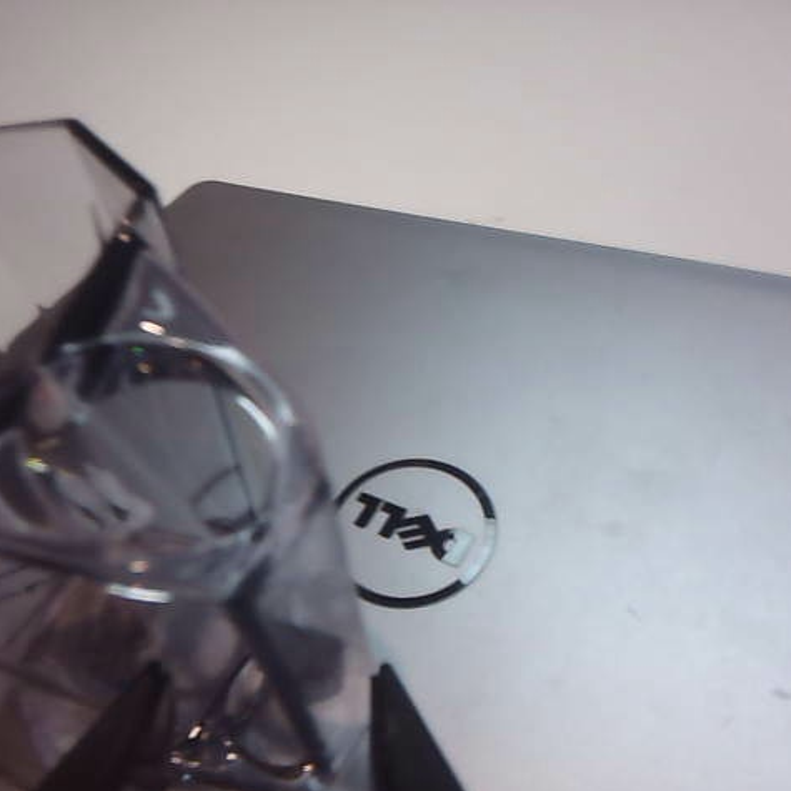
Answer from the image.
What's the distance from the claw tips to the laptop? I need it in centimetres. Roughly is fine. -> 11 centimetres
